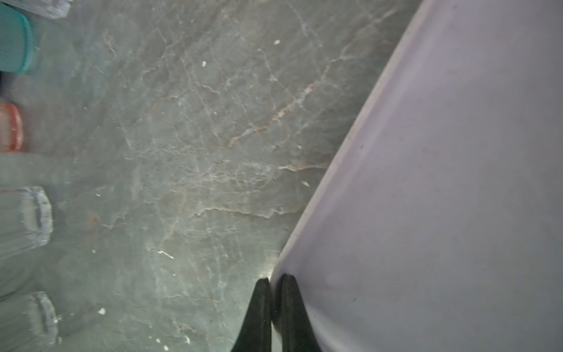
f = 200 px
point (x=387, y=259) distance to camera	3.3 inches
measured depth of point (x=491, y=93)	2.7 inches
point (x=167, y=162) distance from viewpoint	5.2 inches
